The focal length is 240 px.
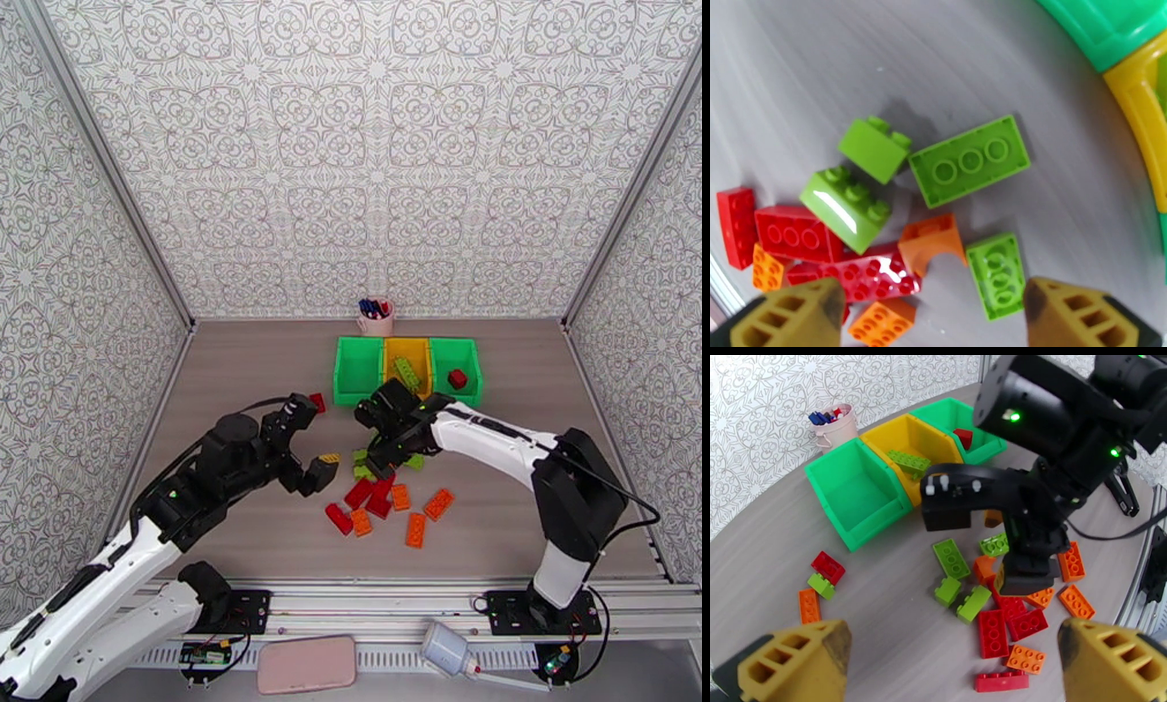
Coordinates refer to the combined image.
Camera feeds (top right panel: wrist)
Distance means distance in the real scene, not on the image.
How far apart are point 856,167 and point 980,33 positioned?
0.119 m

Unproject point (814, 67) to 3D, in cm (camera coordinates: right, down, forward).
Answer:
(-8.6, -7.5, 13.8)

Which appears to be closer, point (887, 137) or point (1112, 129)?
point (887, 137)

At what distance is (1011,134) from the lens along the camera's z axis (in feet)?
0.436

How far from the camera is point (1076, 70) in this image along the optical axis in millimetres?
135

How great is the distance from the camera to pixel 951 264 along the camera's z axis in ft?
0.502

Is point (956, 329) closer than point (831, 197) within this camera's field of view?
No

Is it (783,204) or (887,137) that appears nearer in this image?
(887,137)

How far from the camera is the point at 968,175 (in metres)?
0.137

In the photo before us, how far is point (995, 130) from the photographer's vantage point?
0.134m

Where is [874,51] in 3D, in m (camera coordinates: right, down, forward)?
(-0.041, -0.080, 0.136)

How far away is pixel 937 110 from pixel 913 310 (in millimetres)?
141

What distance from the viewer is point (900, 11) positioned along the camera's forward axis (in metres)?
0.132

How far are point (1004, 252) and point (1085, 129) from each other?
102 mm

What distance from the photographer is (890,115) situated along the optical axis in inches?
5.58

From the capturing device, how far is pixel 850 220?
119 millimetres

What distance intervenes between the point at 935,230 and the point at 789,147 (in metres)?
0.117
